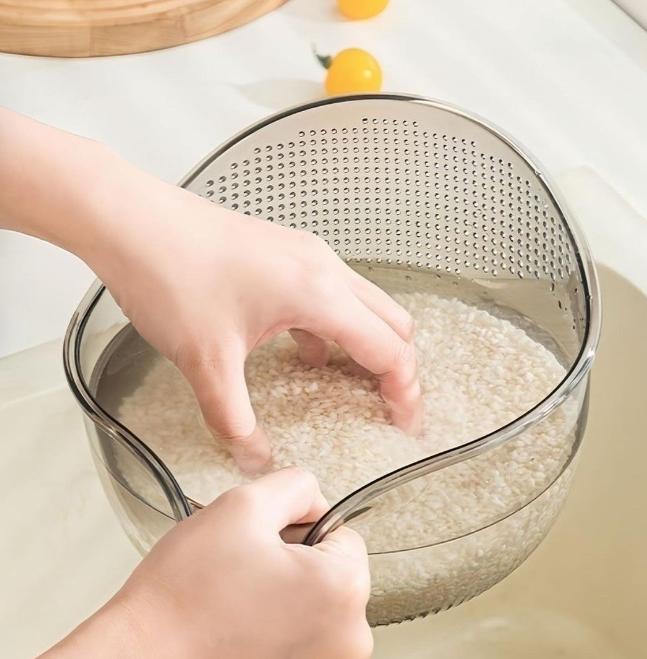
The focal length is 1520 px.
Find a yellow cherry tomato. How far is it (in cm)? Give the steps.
Position in the image: (352, 72)
Edges: (321, 63), (381, 74)
Span in pixels = sqrt((381 - 321)^2 + (74 - 63)^2) = 61 px
True span ≈ 3.1 cm
Depth = focal length * true span / span in pixels = 1520 * 3.1 / 61 = 77.2 cm
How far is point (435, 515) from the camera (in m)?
0.555
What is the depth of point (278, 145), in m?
0.662
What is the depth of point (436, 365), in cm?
64.2
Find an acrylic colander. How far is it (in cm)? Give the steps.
Position in the image: (413, 230)
Edges: (369, 618), (417, 98)
Span in pixels = sqrt((417 - 369)^2 + (618 - 98)^2) = 522 px
True span ≈ 22.3 cm
Depth = focal length * true span / span in pixels = 1520 * 22.3 / 522 = 64.9 cm
